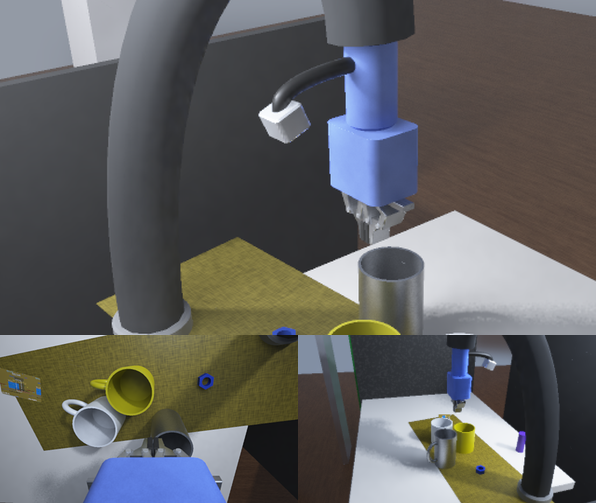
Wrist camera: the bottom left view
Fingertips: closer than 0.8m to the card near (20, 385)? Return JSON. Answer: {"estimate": true}
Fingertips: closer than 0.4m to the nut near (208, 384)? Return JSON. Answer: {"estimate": true}
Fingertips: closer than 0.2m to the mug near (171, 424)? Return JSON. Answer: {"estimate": true}
